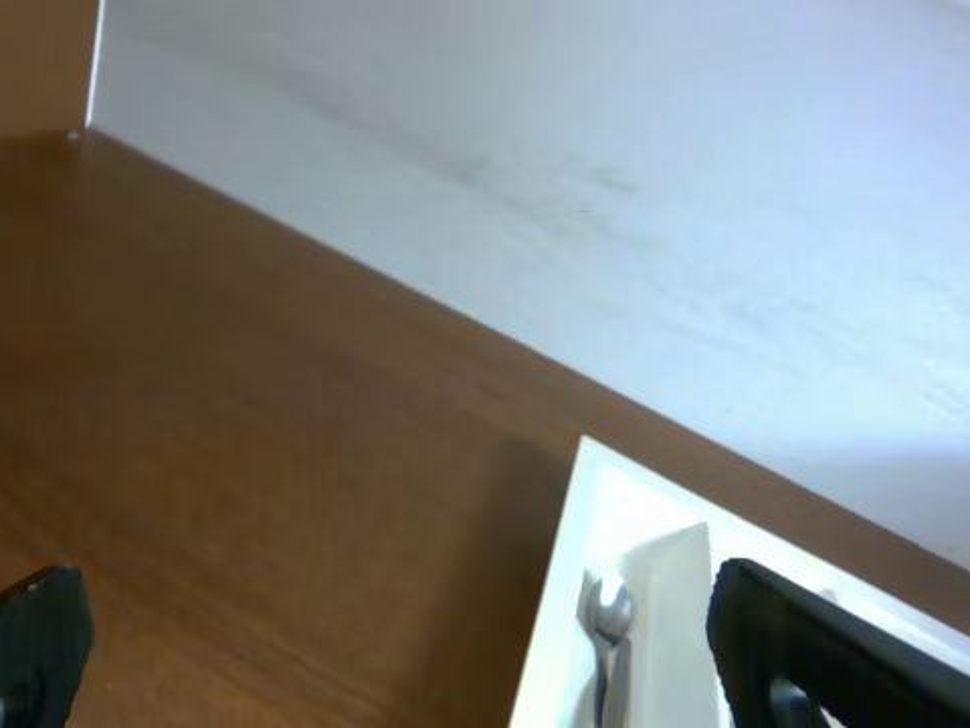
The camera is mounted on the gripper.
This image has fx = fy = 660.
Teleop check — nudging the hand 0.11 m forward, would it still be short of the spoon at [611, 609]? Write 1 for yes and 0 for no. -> 1
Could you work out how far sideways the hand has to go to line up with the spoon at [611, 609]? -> 11.3 cm right or so.
